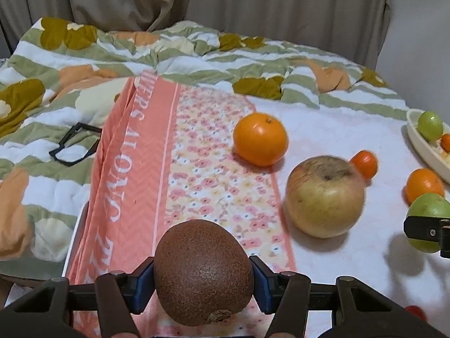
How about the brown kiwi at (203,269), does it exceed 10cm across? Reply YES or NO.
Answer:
NO
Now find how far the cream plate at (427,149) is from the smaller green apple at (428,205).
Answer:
approx 21.1cm
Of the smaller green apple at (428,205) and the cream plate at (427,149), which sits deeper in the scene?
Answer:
the cream plate
